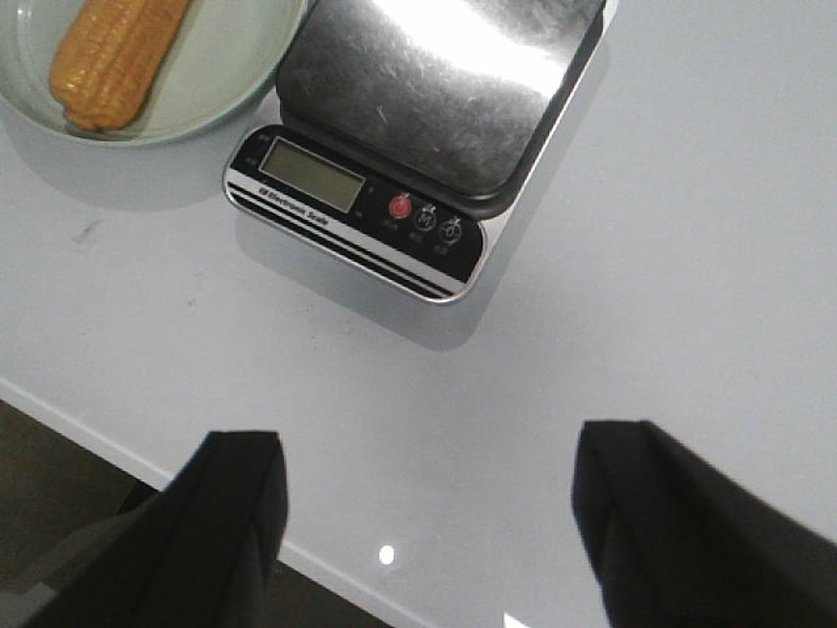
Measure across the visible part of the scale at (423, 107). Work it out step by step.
Physical size ≈ 14.1 cm
Edges: (296, 37), (537, 160)
Size in the image = √((537 - 296)² + (160 - 37)²) = 271 px
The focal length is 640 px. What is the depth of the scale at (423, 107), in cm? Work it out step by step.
Depth = focal length · physical size / size in the image = 640 · 14.1 / 271 = 33.3 cm
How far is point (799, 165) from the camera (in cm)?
34.8
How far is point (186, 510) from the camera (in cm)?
9.1
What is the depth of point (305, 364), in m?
0.344
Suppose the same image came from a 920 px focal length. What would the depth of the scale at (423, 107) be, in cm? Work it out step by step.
Depth = focal length · physical size / size in the image = 920 · 14.1 / 271 = 47.9 cm
